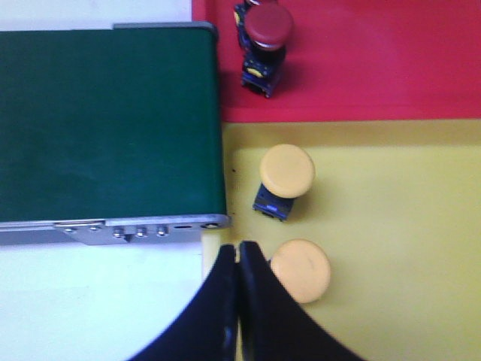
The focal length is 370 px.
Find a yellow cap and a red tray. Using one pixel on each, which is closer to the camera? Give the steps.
Yellow cap: pixel (288, 171), depth ≈ 24.7 cm
Red tray: pixel (366, 59), depth ≈ 37.0 cm
Depths: 24.7 < 37.0
Closer: yellow cap
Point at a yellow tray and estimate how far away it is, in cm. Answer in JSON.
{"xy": [391, 206], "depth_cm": 32.1}
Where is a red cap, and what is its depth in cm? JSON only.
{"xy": [269, 22], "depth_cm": 28.7}
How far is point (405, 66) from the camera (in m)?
0.37
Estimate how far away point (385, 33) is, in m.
0.38
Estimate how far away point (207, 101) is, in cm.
27.0
